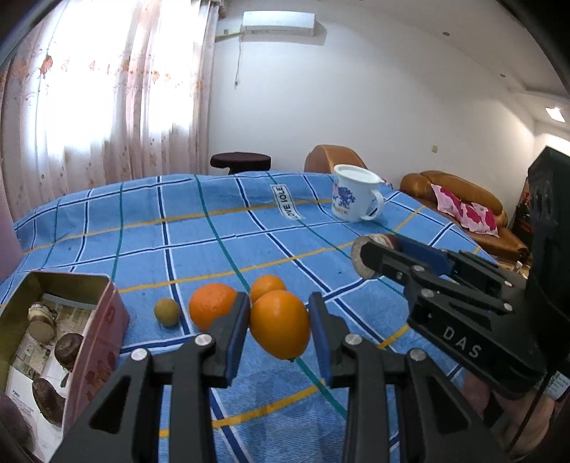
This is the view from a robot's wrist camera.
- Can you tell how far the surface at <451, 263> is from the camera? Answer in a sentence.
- The surface at <451, 263> lies at roughly 12.1 centimeters from the camera.
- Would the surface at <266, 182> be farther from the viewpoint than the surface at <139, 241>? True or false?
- True.
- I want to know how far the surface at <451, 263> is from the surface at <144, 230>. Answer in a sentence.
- Measured point to point, the surface at <451, 263> and the surface at <144, 230> are 39.0 centimeters apart.
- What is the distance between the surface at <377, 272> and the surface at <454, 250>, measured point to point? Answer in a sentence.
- The distance of the surface at <377, 272> from the surface at <454, 250> is about 29.0 centimeters.
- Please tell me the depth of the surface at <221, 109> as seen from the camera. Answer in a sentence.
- The scene depth at the surface at <221, 109> is 210.0 centimeters.
